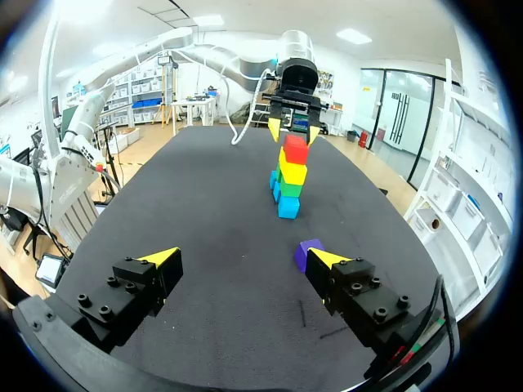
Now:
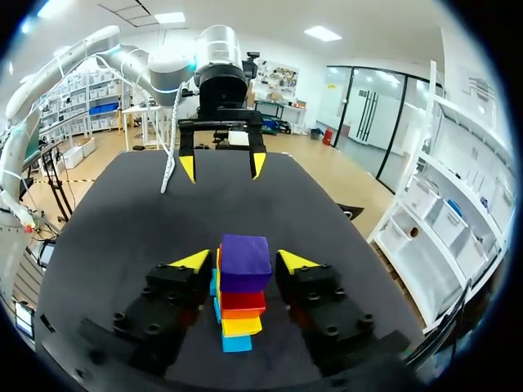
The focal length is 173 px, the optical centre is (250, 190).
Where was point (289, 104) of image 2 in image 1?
[326, 105]
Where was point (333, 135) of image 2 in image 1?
[368, 137]
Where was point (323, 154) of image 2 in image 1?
[358, 155]
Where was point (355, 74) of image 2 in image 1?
[387, 77]
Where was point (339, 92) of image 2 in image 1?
[373, 95]
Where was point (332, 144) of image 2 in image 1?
[367, 147]
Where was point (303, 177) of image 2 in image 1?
[333, 150]
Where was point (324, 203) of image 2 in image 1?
[348, 164]
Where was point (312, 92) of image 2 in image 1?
[348, 94]
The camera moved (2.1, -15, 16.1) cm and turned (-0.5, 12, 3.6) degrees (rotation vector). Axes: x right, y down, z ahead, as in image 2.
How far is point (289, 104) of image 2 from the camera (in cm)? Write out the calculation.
Same point in image 1: (326, 105)
Lens distortion: too large to triangulate
Depth ≈ 429.4 cm
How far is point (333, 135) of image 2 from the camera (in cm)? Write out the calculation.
Same point in image 1: (368, 137)
Lens distortion: too large to triangulate
Depth ≈ 416.2 cm
